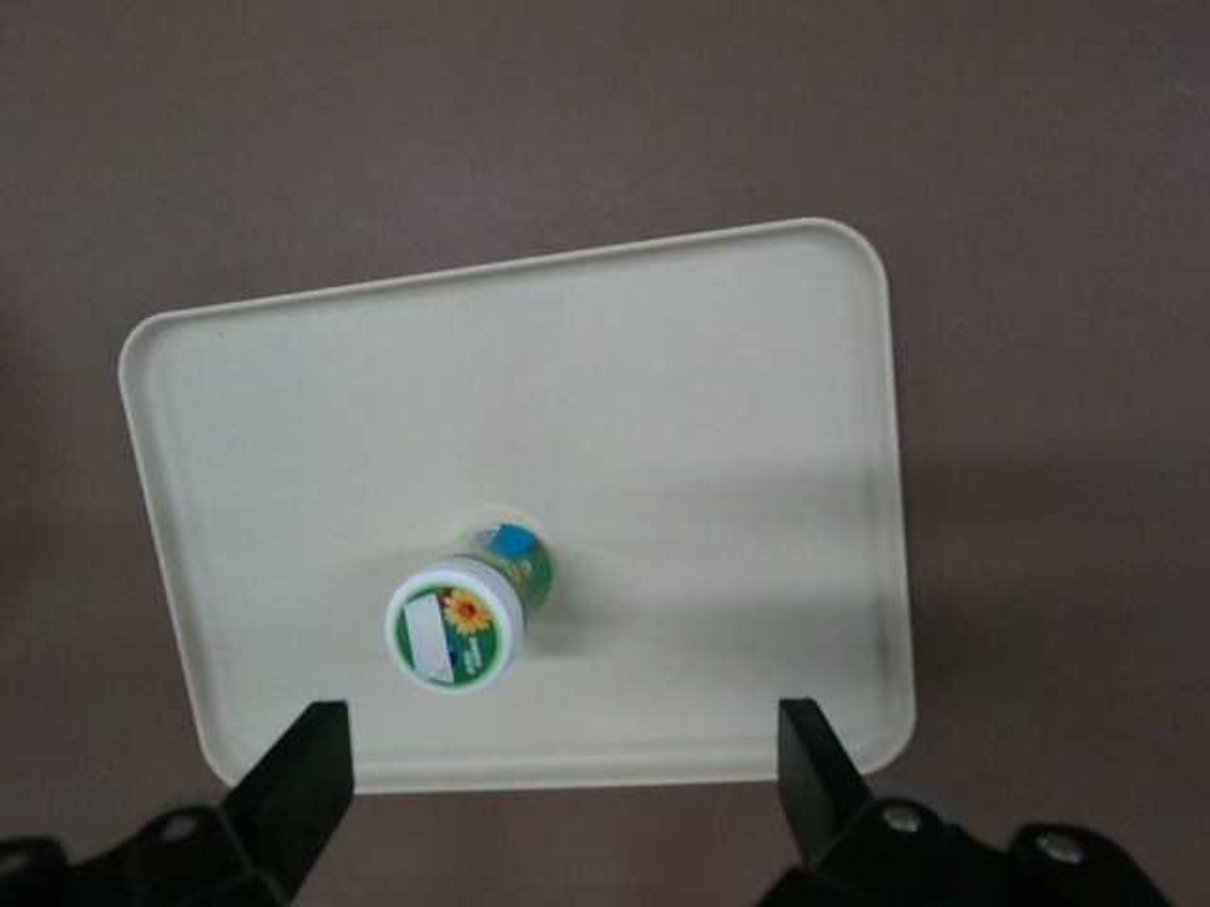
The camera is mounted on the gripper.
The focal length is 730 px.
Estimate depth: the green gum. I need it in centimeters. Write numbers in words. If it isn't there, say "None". twenty-nine centimetres
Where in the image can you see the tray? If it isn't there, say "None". (721, 437)
